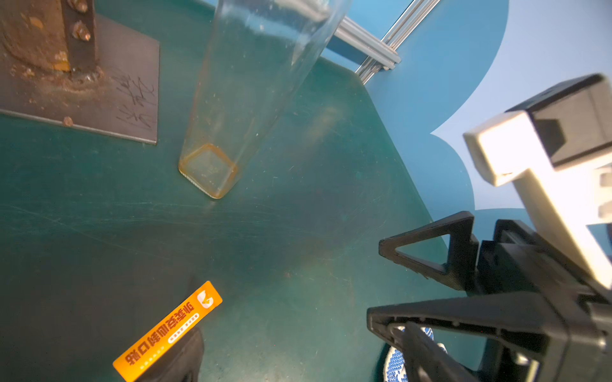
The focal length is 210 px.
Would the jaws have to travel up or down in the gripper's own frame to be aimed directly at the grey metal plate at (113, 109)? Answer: In the tool frame, the vertical direction toward the grey metal plate at (113, 109) is up.
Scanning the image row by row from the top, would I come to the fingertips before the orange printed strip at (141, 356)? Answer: Yes.
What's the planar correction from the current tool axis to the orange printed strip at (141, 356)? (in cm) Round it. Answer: The alignment correction needed for the orange printed strip at (141, 356) in the tool frame is 11 cm left and 6 cm down.
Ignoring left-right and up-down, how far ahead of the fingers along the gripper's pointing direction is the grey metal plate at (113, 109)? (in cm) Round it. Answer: The fingertips would draw level with the grey metal plate at (113, 109) after a forward move of 15 cm.
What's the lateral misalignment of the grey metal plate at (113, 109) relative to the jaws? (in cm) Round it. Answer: The TCP must translate sideways to align with the grey metal plate at (113, 109), by 17 cm left.
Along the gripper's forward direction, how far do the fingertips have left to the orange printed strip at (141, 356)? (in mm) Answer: The forward offset of the orange printed strip at (141, 356) from the gripper's fingertips along the tool axis is 24 mm.
